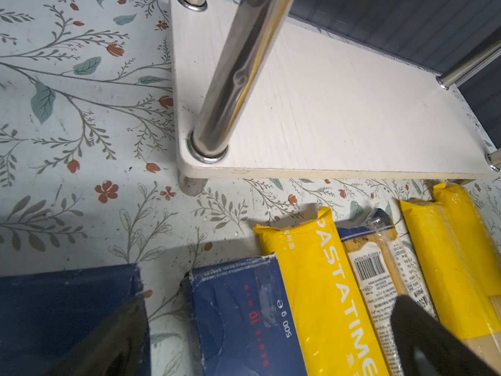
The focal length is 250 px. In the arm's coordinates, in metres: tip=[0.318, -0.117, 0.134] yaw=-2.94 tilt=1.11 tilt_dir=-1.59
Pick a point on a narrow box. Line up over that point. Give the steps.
Narrow box: at (243, 330)
Spot straight below the gripper: (209, 328)
Offset right in the image ≈ 0.022 m
Offset up in the image ≈ -0.001 m
Image right, in the arm's axes = (cos(yaw), sin(yaw)) = (cos(-2.94), sin(-2.94)) = (-0.980, -0.200)
Image up, in the arm's axes = (-sin(yaw), cos(yaw)) = (0.200, -0.980)
Move = offset right × image right + offset up × image up = 0.022 × (-0.980, -0.200) + (-0.001) × (0.200, -0.980) = (-0.022, -0.003) m
Goal = tip + move = (0.318, -0.117) + (-0.022, -0.003) = (0.296, -0.120) m
Distance to move = √((-0.022)² + (-0.003)²) = 0.022 m
Lined up before the move (within 0.02 m)? 0.022 ≥ 0.02, so no
